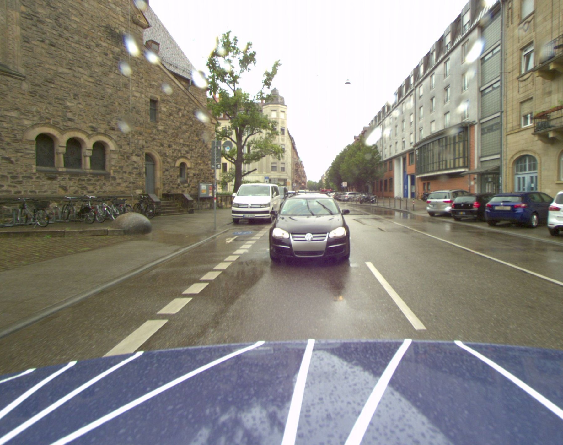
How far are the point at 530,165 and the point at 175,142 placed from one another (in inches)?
979

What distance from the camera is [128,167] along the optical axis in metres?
15.8

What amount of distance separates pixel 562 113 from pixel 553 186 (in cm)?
405

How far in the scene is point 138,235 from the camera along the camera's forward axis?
10.4m

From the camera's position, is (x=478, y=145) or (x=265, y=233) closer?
(x=265, y=233)

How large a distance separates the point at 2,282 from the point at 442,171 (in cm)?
3114

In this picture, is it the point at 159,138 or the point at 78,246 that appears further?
the point at 159,138

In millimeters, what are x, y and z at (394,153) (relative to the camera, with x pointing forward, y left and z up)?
(47060, -19990, 12124)

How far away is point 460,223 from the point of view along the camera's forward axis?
1383cm

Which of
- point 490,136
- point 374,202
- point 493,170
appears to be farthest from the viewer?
point 374,202

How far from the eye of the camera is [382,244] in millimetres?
8695

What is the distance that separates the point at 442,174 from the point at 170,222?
90.6 ft

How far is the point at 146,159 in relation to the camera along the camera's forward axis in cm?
1940

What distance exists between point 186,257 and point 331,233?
4067mm

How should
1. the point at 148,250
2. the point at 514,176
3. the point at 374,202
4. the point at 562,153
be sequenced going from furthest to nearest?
the point at 374,202 > the point at 514,176 > the point at 562,153 > the point at 148,250

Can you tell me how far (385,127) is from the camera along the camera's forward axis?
172 ft

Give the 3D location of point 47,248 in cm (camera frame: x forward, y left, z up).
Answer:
(880, 636, -65)

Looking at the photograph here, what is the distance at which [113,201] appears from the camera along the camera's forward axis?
15.2 m

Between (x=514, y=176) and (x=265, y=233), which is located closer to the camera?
(x=265, y=233)

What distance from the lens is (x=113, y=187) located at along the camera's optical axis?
15.3 m

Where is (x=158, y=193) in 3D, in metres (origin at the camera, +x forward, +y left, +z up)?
(18.70, 7.48, 1.88)

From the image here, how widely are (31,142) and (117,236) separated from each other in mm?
6360

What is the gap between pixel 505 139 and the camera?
18803 millimetres
